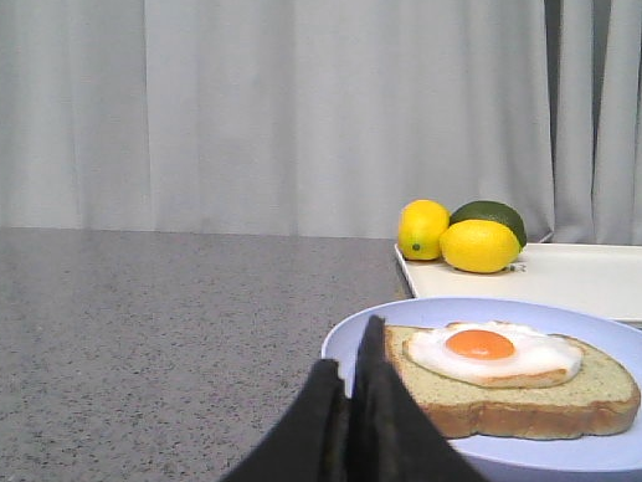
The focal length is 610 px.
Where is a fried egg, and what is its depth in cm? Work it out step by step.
Pixel: (484, 354)
Endpoints: (406, 354), (581, 354)
Span in pixels = 581 - 406 = 175 px
Actual span ~ 10.3 cm
Distance = focal length * actual span / span in pixels = 610 * 10.3 / 175 = 35.9 cm
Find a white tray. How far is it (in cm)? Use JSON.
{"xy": [638, 286], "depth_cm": 62.9}
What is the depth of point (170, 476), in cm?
29.0
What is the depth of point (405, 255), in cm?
67.4
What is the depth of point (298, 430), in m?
0.091
